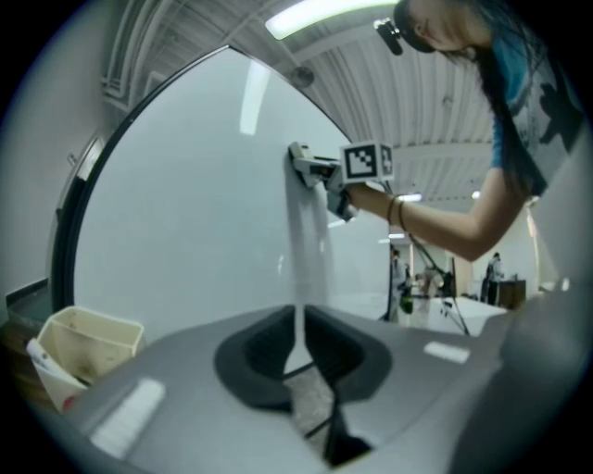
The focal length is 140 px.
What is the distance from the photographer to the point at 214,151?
0.664 ft

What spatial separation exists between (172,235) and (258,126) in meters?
0.29

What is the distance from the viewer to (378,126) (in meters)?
1.41

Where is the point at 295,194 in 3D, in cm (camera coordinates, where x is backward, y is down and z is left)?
(-31.7, -9.8, 0.8)

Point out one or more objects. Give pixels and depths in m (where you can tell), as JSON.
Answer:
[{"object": "eraser", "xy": [297, 152], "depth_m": 0.296}, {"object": "box", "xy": [82, 347]}, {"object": "board", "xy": [186, 230], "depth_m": 0.171}]

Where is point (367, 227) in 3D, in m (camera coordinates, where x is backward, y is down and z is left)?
(-0.591, -0.043, -0.311)

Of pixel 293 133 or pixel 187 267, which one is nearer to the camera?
pixel 187 267

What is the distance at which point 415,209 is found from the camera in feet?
0.76

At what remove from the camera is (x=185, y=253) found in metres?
0.17

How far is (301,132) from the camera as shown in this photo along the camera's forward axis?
1.184 feet

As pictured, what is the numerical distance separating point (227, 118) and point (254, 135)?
6.7cm

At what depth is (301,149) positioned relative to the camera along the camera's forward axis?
0.29 meters

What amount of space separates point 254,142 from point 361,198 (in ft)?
0.84

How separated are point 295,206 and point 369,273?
1.533ft

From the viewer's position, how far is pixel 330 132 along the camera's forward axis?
1.570ft

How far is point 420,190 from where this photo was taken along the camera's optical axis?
8.145 ft

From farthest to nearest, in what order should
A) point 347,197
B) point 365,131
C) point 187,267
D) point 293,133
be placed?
point 365,131 → point 293,133 → point 347,197 → point 187,267

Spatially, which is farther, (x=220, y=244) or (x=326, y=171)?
(x=326, y=171)
